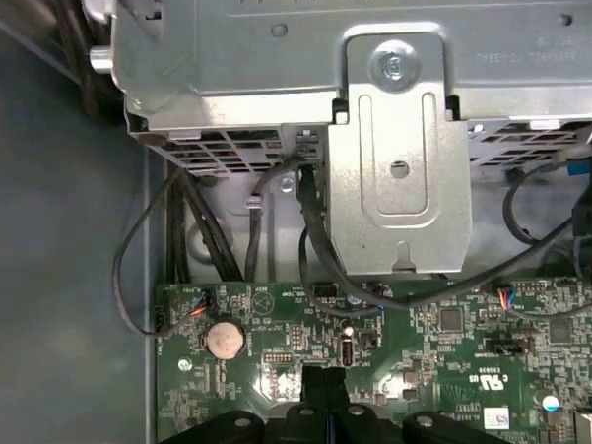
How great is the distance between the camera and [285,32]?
5.48 inches

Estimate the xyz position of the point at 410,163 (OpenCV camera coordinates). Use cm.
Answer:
(3.9, -2.0, 13.5)

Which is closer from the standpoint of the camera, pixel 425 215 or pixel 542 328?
pixel 425 215

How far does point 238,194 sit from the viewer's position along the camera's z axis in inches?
9.29

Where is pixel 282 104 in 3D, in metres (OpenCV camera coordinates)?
(-0.005, -0.042, 0.140)

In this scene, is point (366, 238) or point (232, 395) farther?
point (232, 395)

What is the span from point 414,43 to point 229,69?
0.065 metres

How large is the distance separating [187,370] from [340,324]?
88mm

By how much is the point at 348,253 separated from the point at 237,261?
0.112m

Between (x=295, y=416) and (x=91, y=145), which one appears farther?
(x=91, y=145)

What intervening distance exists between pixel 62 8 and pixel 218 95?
0.177 feet

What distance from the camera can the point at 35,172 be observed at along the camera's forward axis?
0.409 feet

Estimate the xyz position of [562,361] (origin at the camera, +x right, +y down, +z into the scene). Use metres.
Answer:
(0.143, 0.075, 0.207)

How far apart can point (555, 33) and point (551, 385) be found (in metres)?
0.174

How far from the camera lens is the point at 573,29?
136 millimetres

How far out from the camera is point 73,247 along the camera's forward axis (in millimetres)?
146

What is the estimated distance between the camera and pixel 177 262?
23.0 centimetres

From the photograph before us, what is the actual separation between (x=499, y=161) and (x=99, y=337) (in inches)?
8.45

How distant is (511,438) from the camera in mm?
205

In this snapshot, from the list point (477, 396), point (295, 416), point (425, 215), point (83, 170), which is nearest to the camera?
point (295, 416)

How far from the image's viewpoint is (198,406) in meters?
0.212

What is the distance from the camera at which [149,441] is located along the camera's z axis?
0.675 feet

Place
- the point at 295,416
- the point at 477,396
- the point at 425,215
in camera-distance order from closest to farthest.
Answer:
the point at 295,416
the point at 425,215
the point at 477,396
